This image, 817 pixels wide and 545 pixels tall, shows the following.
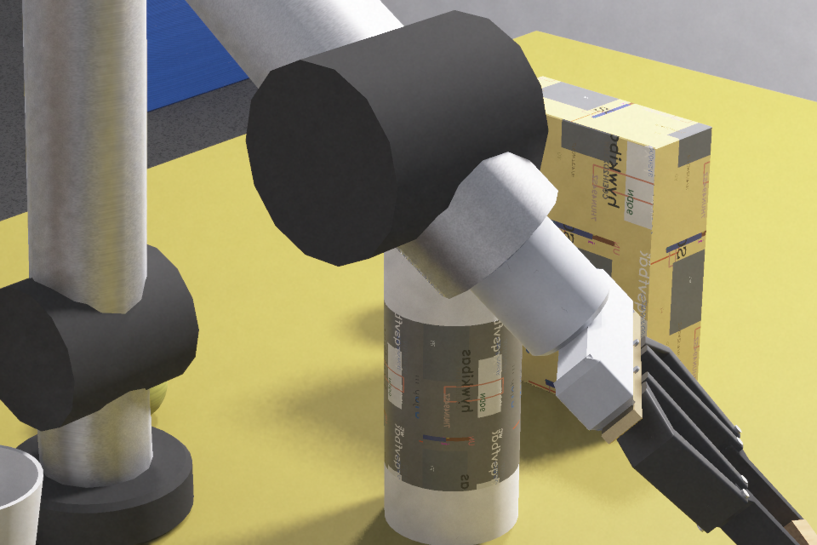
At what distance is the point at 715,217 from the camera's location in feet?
6.472

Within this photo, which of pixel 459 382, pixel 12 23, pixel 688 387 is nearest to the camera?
pixel 688 387

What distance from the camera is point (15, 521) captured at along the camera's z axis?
1.339 meters

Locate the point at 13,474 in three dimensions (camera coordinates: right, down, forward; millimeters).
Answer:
(-243, 124, 1397)

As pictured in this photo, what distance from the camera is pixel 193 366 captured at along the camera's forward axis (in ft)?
5.570

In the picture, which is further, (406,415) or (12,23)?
(12,23)

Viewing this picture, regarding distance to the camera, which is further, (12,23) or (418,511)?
(12,23)

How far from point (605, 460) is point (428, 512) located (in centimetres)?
17.0

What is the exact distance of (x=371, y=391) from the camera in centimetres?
166.0

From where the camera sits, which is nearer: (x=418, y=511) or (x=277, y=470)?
(x=418, y=511)

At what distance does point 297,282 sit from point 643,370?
780 millimetres

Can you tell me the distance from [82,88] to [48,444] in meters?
0.249

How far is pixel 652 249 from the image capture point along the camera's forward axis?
1.548 metres

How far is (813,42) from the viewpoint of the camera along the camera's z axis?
404.1 centimetres

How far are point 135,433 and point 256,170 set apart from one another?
45.0cm

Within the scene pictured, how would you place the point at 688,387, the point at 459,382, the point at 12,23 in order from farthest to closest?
the point at 12,23
the point at 459,382
the point at 688,387

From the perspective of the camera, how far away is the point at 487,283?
104.5 centimetres

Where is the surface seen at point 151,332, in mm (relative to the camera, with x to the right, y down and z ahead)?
(-161, 38, 1427)

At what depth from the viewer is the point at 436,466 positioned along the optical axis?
143.3 centimetres

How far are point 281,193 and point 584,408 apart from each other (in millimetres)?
169

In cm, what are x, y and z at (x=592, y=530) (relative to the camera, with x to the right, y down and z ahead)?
(11.9, 16.7, 147.3)

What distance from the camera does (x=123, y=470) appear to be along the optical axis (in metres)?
1.457

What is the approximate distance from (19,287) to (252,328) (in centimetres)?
37.9
